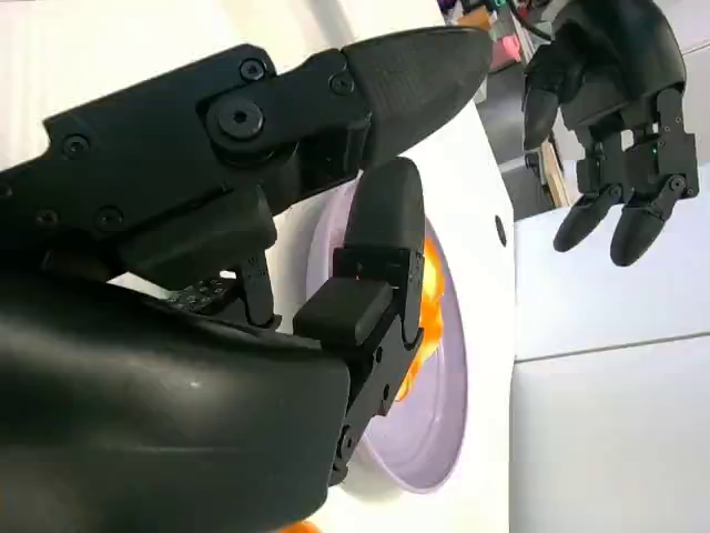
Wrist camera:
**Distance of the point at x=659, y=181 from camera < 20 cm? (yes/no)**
No.

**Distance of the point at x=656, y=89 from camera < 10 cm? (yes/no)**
No.

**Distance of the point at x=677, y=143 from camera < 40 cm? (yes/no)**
Yes.

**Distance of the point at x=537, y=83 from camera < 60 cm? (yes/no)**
Yes.

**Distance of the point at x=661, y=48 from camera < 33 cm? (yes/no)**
Yes.

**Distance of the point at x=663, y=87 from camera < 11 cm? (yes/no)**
No.

